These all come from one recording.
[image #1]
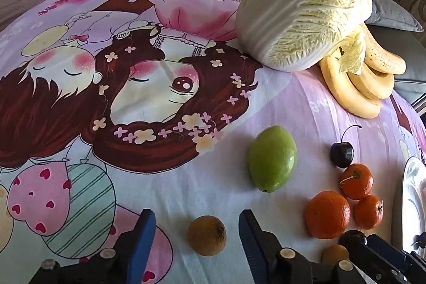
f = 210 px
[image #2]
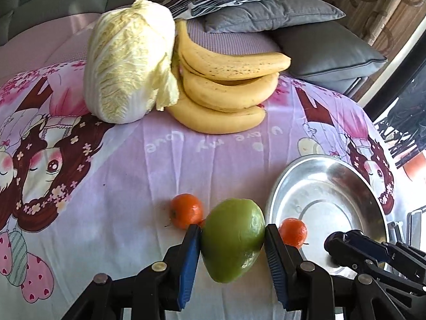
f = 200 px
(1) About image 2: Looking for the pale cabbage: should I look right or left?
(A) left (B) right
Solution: (A) left
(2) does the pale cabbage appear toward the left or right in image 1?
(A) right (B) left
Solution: (A) right
